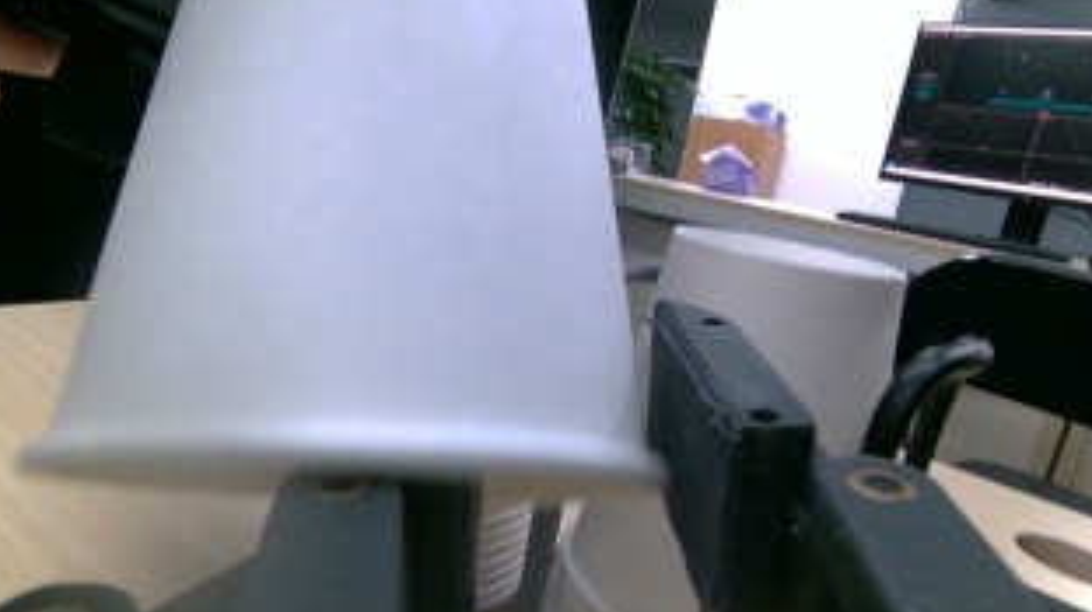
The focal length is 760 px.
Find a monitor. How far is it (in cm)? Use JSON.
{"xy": [1079, 117], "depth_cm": 153.4}
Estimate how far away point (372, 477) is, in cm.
6.4
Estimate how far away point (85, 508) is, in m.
0.280
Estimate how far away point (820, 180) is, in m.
3.752
